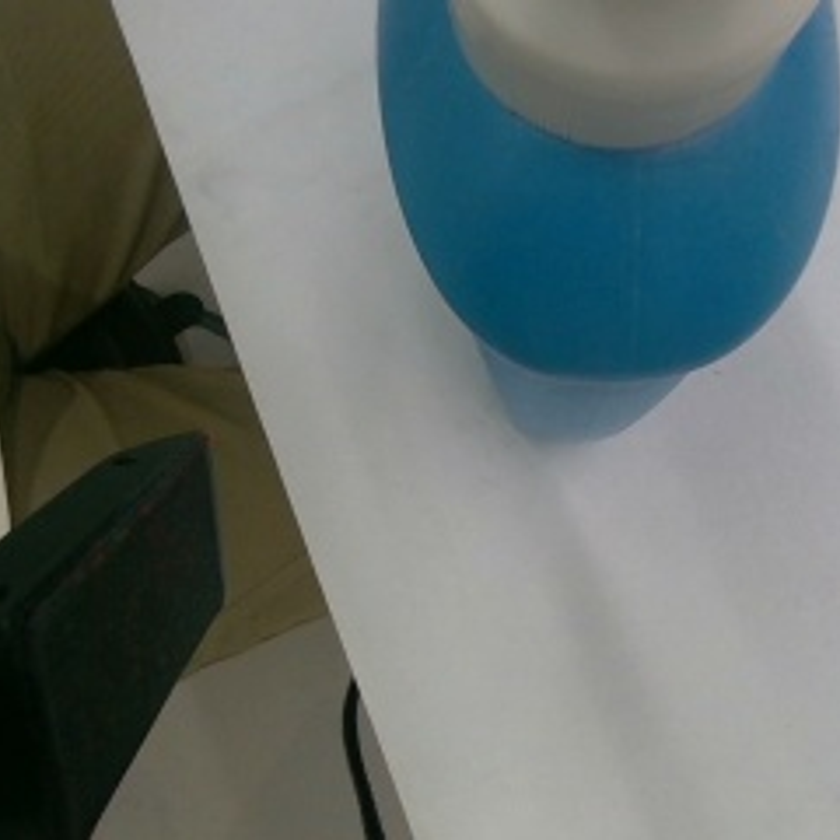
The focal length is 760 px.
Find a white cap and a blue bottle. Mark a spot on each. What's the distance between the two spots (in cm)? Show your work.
White cap: at (624, 71), depth ~ 5.8 cm
Blue bottle: at (614, 218), depth ~ 7.5 cm
Difference across the image ~ 0.7 cm
Depth difference = 7.5 - 5.8 = 1.7 cm
Straight-line distance = sqrt(difference across the image**2 + depth difference**2) = sqrt(0.7**2 + 1.7**2) = 1.8 cm
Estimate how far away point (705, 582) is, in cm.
23.8
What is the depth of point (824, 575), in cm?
23.6
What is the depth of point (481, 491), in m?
0.245
